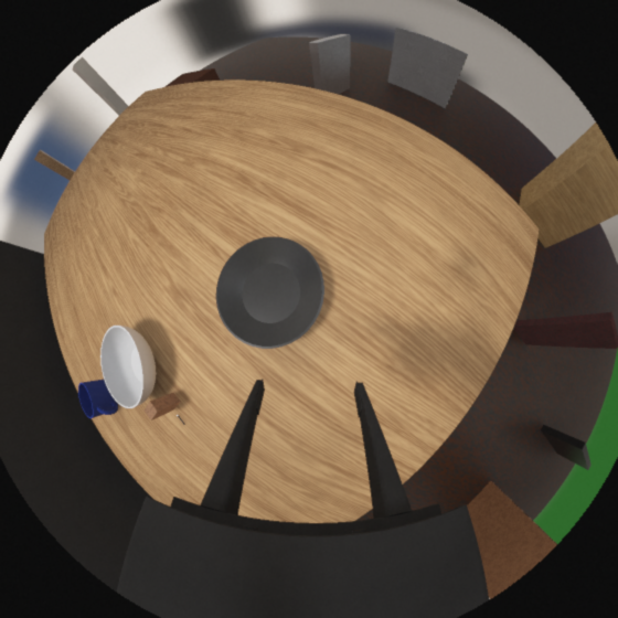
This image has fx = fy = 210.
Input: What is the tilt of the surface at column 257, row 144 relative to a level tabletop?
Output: roughly 0 degrees
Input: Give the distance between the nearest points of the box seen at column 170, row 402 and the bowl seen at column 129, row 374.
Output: roughly 1.6 cm
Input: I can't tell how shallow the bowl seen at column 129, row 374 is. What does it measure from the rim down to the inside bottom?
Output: roughly 5.9 cm
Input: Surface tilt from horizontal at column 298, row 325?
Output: roughly 35 degrees
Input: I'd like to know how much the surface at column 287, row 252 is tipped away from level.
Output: roughly 35 degrees
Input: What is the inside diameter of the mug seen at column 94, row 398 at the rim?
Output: roughly 7.5 cm
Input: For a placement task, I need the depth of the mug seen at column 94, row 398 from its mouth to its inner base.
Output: roughly 6.9 cm
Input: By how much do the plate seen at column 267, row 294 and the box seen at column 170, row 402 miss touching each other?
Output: roughly 17.2 cm
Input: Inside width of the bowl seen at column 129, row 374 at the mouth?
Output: roughly 14.0 cm
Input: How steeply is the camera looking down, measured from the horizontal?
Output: roughly 82 degrees
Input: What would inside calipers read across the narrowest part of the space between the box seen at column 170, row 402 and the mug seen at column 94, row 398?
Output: roughly 15.4 cm
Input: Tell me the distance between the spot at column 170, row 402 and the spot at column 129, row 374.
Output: roughly 13.5 cm
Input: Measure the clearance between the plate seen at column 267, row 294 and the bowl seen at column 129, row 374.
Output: roughly 14.9 cm
